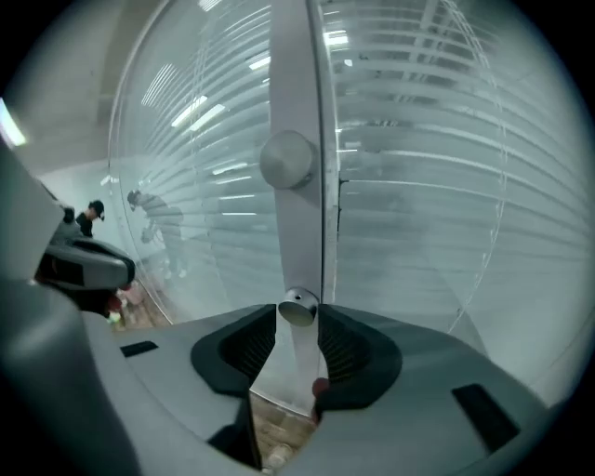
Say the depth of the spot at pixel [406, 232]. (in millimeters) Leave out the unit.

94

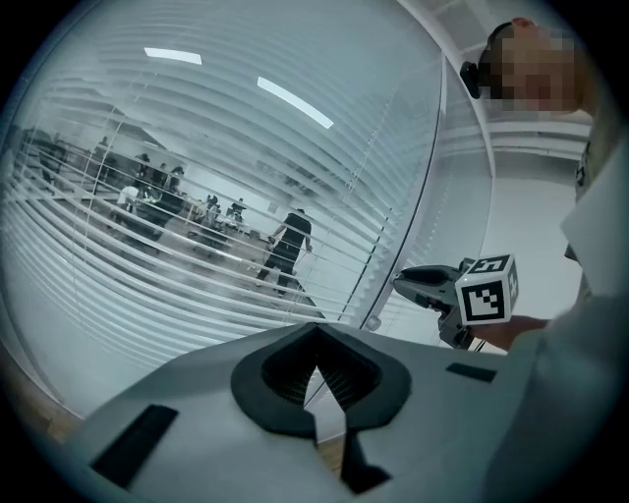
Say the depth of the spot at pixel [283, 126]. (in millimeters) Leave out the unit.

157

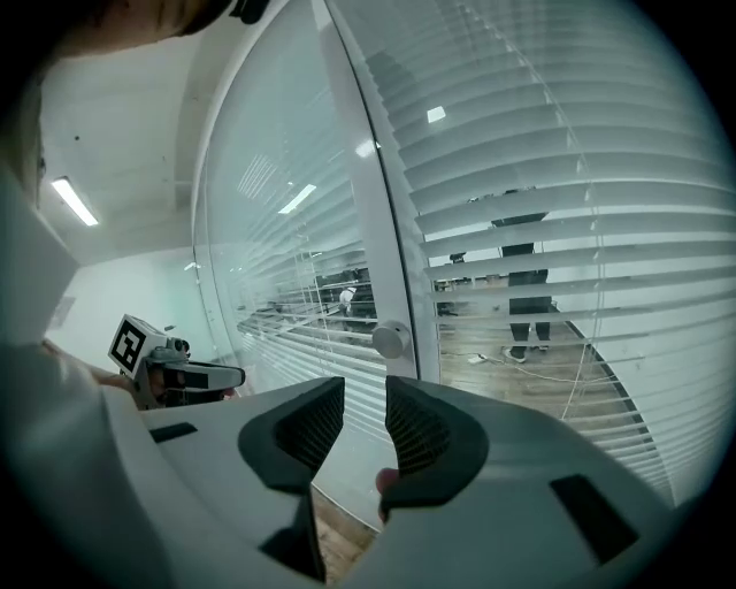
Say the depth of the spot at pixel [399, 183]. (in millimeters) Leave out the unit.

139

